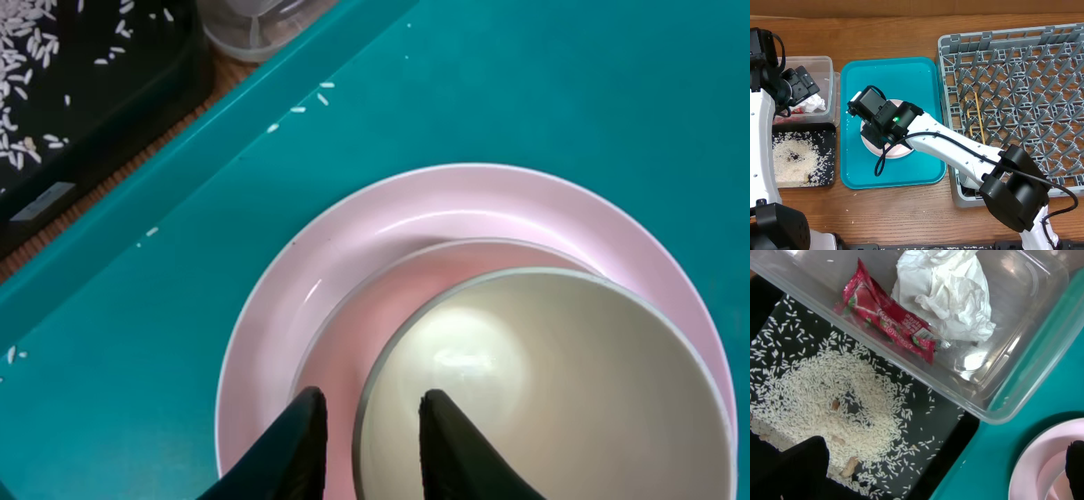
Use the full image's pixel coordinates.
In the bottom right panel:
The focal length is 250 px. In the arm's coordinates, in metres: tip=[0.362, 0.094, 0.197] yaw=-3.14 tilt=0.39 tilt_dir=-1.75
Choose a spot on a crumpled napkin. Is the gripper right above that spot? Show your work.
Crumpled napkin: at (944, 288)
Going straight down, the gripper lands at: (937, 395)
Error right in the picture ≈ 0.006 m
Error up in the picture ≈ 0.096 m
Picture right, in the arm's axes = (cos(yaw), sin(yaw)) = (cos(-3.14), sin(-3.14)) = (-1.000, -0.002)
Picture up, in the arm's axes = (-sin(yaw), cos(yaw)) = (0.002, -1.000)
Move = error right · picture right + error up · picture up = 0.006 · (-1.000, -0.002) + 0.096 · (0.002, -1.000) = (-0.006, -0.096) m
Target = tip + move = (0.362, 0.094) + (-0.006, -0.096) = (0.356, -0.002) m
Length of the move = √((-0.006)² + (-0.096)²) = 0.096 m
Lined up (within 0.02 m)? 0.096 ≥ 0.02, so no
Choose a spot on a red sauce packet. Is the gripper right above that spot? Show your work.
Red sauce packet: at (886, 311)
Going straight down, the gripper lands at: (937, 395)
Error right in the picture ≈ -0.052 m
Error up in the picture ≈ 0.073 m
Picture right, in the arm's axes = (cos(yaw), sin(yaw)) = (cos(-3.14), sin(-3.14)) = (-1.000, -0.002)
Picture up, in the arm's axes = (-sin(yaw), cos(yaw)) = (0.002, -1.000)
Move = error right · picture right + error up · picture up = -0.052 · (-1.000, -0.002) + 0.073 · (0.002, -1.000) = (0.052, -0.073) m
Target = tip + move = (0.362, 0.094) + (0.052, -0.073) = (0.414, 0.021) m
Length of the move = √(0.052² + (-0.073)²) = 0.090 m
Lined up (within 0.02 m)? 0.090 ≥ 0.02, so no
